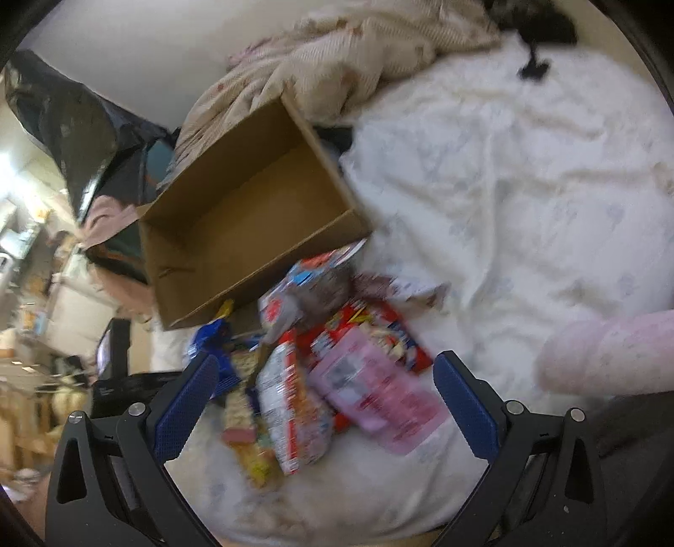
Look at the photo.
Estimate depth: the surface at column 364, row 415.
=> 18.4 centimeters
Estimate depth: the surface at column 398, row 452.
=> 17.3 centimeters
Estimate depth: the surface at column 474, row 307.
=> 19.2 centimeters
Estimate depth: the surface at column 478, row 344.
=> 17.9 centimeters
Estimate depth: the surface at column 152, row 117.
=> 114.3 centimeters
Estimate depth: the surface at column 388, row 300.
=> 21.8 centimeters
